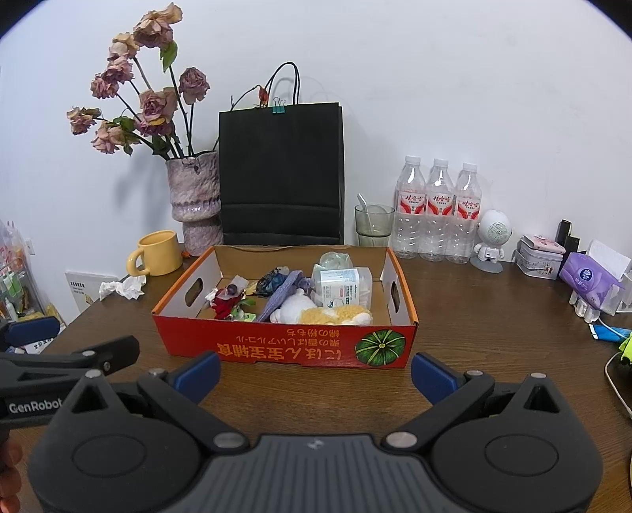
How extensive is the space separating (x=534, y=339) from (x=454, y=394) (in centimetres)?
43.7

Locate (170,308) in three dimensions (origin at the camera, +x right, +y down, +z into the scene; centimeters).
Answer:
(-20.3, 3.4, 37.0)

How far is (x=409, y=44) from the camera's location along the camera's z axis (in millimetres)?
438

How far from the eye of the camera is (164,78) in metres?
0.549

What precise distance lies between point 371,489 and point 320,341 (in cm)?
28.8

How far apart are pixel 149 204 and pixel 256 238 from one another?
1.365ft

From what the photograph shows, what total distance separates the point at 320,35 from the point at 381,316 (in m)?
0.593

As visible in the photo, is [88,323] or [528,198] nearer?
[88,323]

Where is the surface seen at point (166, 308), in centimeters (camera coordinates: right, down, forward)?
(-20.5, 3.3, 36.1)

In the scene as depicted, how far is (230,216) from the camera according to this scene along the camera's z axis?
59.3 cm

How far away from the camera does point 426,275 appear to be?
56.5 centimetres

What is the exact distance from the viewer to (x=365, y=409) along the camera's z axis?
297 millimetres

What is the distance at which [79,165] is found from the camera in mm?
715

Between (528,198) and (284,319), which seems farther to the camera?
(528,198)

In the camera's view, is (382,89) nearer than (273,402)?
No

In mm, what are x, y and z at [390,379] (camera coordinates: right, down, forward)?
(89, 115, 333)

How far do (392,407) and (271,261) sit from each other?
0.337m

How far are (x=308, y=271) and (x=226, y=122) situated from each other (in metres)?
0.343

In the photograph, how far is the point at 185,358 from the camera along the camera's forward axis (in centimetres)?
36.4

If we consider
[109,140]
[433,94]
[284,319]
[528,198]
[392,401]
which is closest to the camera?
[392,401]

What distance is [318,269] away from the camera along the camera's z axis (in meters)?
0.478

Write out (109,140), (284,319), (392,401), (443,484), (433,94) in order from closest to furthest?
(443,484), (392,401), (284,319), (109,140), (433,94)

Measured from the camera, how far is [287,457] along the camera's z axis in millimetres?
50
